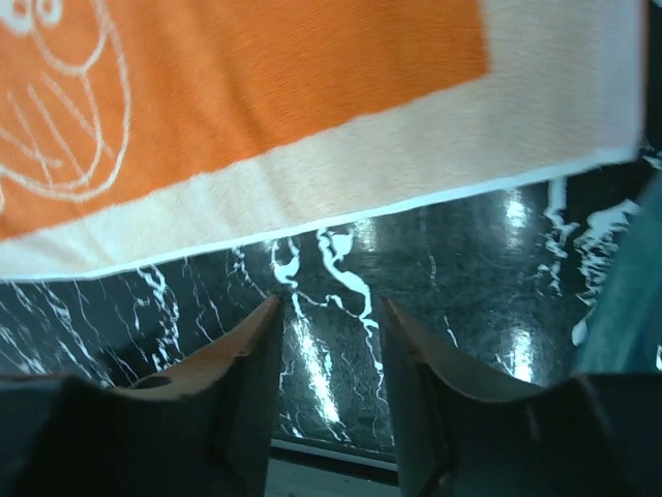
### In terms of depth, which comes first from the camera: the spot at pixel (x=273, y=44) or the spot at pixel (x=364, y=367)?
the spot at pixel (x=273, y=44)

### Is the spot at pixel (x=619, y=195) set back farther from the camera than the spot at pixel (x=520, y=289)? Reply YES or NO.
NO

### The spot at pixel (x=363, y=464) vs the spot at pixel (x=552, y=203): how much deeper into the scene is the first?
17.3 cm

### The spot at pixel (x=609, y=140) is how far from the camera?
16.5 cm

